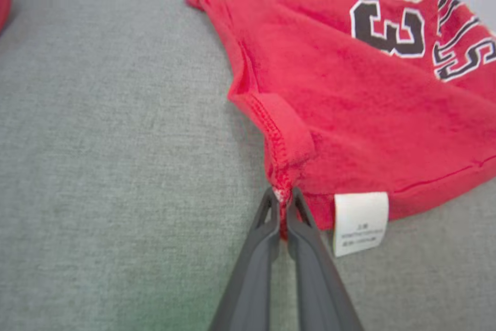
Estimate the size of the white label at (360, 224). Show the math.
Actual size ≈ 2.8 cm
Edges: (360, 193), (360, 250)
Size in the image = 250 - 193 = 57 px
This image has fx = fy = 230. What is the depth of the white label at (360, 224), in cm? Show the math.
Distance from the camera = focal length · actual size / size in the image = 230 · 2.8 / 57 = 11.3 cm
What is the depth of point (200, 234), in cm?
10.1
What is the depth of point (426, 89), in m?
0.151
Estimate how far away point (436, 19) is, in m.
0.204
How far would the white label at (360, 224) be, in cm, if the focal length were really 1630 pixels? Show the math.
Distance from the camera = focal length · actual size / size in the image = 1630 · 2.8 / 57 = 80.1 cm
